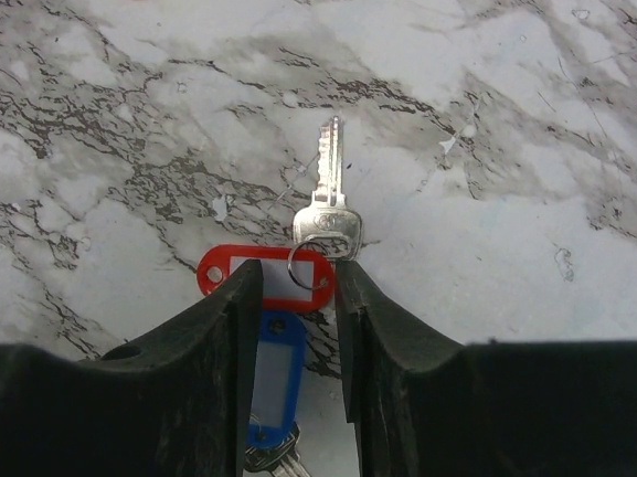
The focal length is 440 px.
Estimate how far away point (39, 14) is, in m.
0.158
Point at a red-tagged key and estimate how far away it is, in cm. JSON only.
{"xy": [283, 295], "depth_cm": 15.5}
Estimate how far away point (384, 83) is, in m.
0.159
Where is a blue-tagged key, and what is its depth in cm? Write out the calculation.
Position in the image: (283, 332)
Edge pixels: (270, 447), (284, 313)
Size in the image = sqrt((284 - 270)^2 + (447 - 313)^2) = 135 px
Physical size: about 4.8 cm
Depth = focal length * physical size / size in the image = 440 * 4.8 / 135 = 15.6 cm
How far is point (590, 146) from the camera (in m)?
0.160
